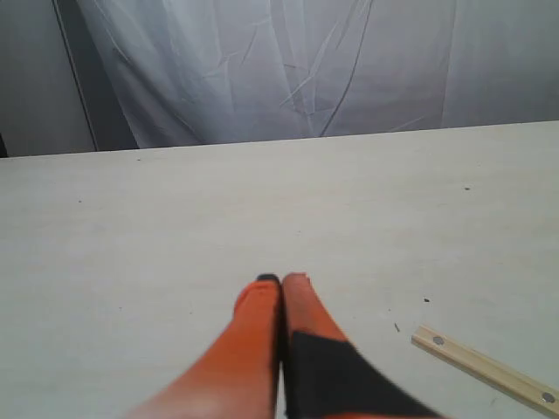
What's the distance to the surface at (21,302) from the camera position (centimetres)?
approximately 40.3 centimetres
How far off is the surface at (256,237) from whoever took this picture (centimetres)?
approximately 47.3 centimetres
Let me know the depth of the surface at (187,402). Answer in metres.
approximately 0.062 metres
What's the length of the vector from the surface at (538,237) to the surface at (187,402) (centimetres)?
approximately 48.0 centimetres
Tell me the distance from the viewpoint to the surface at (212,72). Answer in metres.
approximately 0.832 metres
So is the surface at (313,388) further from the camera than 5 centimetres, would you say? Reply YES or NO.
YES
